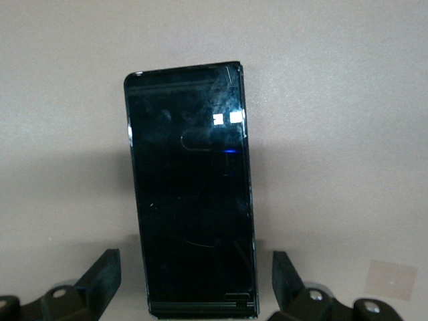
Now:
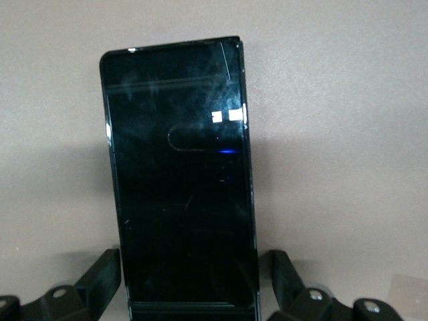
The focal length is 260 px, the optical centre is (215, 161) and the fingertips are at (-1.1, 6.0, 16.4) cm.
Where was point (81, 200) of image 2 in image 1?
[105, 198]
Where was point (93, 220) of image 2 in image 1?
[115, 214]
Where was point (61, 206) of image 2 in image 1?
[88, 202]
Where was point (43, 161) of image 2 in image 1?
[74, 164]
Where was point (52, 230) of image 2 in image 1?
[80, 223]
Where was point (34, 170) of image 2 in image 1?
[65, 172]
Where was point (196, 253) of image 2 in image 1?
[204, 241]
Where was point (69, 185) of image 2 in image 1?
[95, 184]
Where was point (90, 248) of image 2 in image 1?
[112, 238]
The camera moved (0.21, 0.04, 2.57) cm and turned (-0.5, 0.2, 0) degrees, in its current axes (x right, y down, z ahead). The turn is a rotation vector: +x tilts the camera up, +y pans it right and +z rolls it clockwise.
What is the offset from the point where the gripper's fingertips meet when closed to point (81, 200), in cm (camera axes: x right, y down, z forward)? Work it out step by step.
Same point in image 1: (105, 198)
Lens distortion: small
With the camera's turn undone = (105, 198) rotated by (0.5, -0.2, 0) degrees = (104, 196)
Parallax in x = 104 - 81 = 23 px
Pixels from centre = 104 - 215 = -111 px
Depth = (focal length · move right - pixels from centre · move ahead) / parallax = (260 · 0.21 - (-111) · 2.57) / 23 = (54.6 - (-285.27)) / 23 = 339.87 / 23 = 14.8 cm
Right of the camera = (x - centre x) · depth / focal length = (81 - 215) · 14.8 / 260 = -7.6 cm
Down from the camera = (y - centre y) · depth / focal length = (200 - 161) · 14.8 / 260 = 2.2 cm
From the fingertips = (right, down, depth) - fingertips = (-7.6, 2.2, 14.8) - (-1.1, 6.0, 16.4) = (-6.5, -3.8, -1.6) cm
Between the fingers? no
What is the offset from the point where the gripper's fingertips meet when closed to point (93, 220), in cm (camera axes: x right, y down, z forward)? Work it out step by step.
Same point in image 1: (115, 214)
Lens distortion: small
With the camera's turn undone = (115, 214) rotated by (0.5, -0.2, 0) degrees = (114, 212)
Parallax in x = 114 - 93 = 21 px
Pixels from centre = 114 - 215 = -101 px
Depth = (focal length · move right - pixels from centre · move ahead) / parallax = (260 · 0.21 - (-101) · 2.57) / 21 = (54.6 - (-259.57)) / 21 = 314.17 / 21 = 15.0 cm
Right of the camera = (x - centre x) · depth / focal length = (93 - 215) · 15.0 / 260 = -7.0 cm
Down from the camera = (y - centre y) · depth / focal length = (220 - 161) · 15.0 / 260 = 3.4 cm
From the fingertips = (right, down, depth) - fingertips = (-7.0, 3.4, 15.0) - (-1.1, 6.0, 16.4) = (-5.9, -2.6, -1.4) cm
Between the fingers? no
